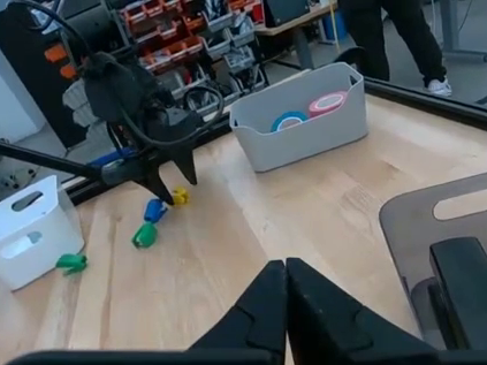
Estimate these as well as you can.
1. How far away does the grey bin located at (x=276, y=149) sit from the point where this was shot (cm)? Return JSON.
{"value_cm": 53.3}
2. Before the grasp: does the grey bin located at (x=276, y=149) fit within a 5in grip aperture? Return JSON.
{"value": false}
